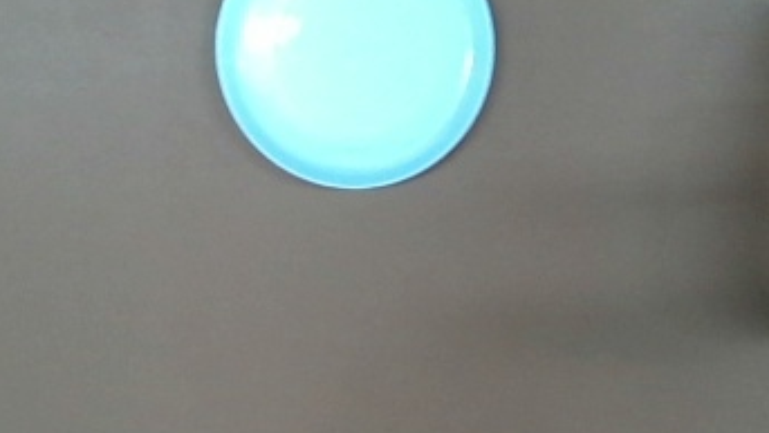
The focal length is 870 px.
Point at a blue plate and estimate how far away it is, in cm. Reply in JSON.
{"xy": [353, 21], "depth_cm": 58.9}
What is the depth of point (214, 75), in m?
0.605
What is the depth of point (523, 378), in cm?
63.8
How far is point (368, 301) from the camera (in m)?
0.630
